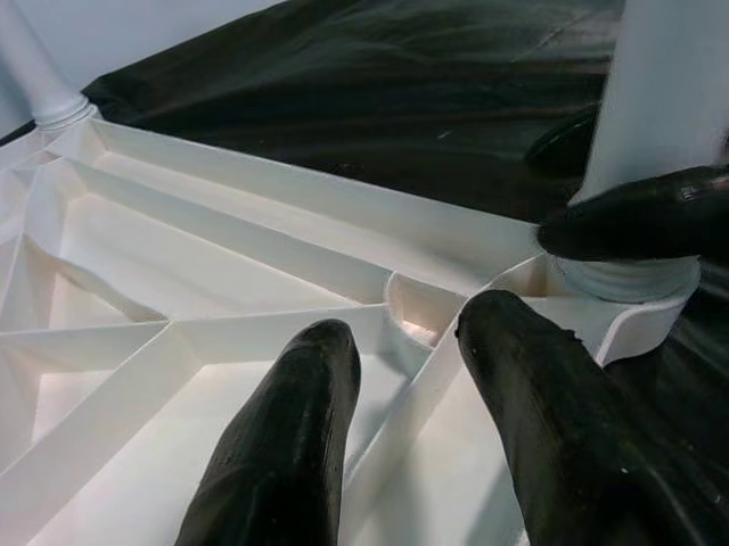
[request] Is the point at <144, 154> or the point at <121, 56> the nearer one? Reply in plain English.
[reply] The point at <144, 154> is nearer.
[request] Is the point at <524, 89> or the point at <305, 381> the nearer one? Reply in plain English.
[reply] The point at <305, 381> is nearer.
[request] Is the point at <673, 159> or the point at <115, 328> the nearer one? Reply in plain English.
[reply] The point at <673, 159> is nearer.
